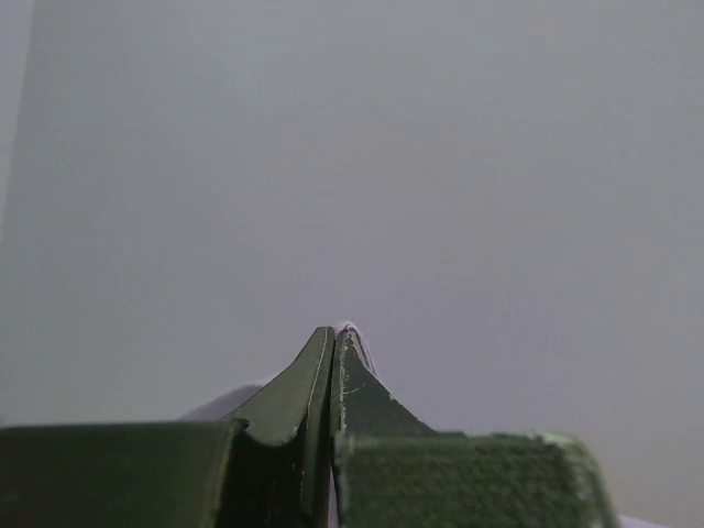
Prompt: Please report the distance between the lens and the spot at 360,178. Give it in millimeters.
Response: 460

Prompt: Are the camera and the spot at 233,290 separated by more than 300 mm? Reply YES or NO.
Response: YES

Prompt: Estimate depth: the spot at 48,120. Give it in millimeters.
Response: 449

Prompt: Give an estimate of the distance between the spot at 343,161 and the spot at 387,119. Give it in millimeters.
Response: 62

Prompt: Looking at this photo, what's the depth of the spot at 387,119, in millimeters?
Response: 443

Prompt: How distant is the spot at 48,120 from the spot at 524,168, in millimeters?
Response: 505

Prompt: hey which is further back, the spot at 524,168 or the spot at 307,312
Response: spot at 307,312

